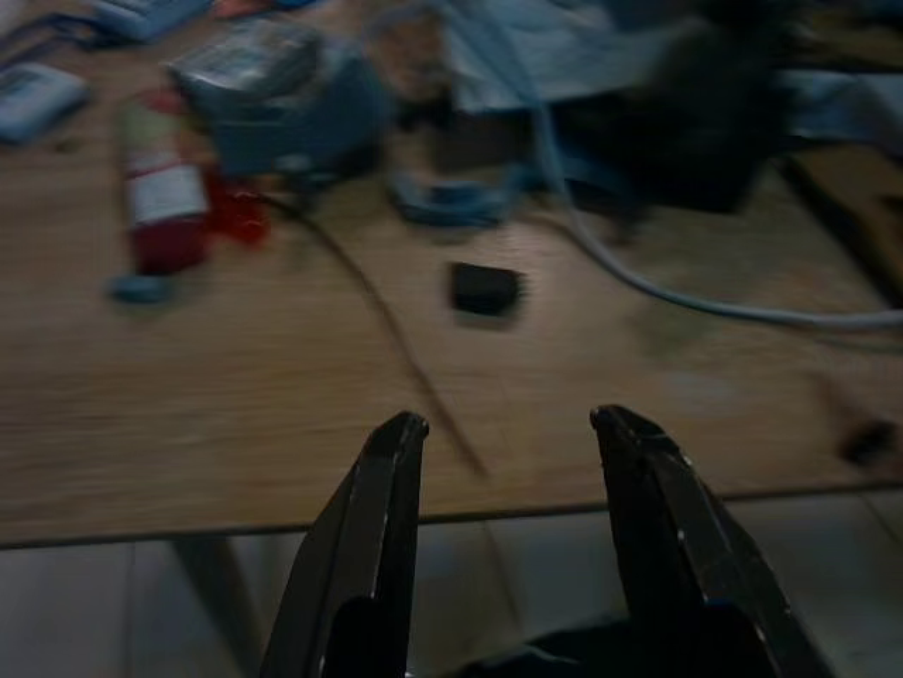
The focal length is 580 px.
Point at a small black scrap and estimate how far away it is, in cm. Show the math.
Location: (484, 288)
Opposite edges: (448, 285), (521, 296)
Apparent span = sqrt((521 - 448)^2 + (296 - 285)^2) = 74 px
True span ≈ 3.1 cm
Distance = focal length * true span / apparent span = 580 * 3.1 / 74 = 24.3 cm
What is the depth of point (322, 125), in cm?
27.3
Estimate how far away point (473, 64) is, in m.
0.265
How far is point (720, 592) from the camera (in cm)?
6.7
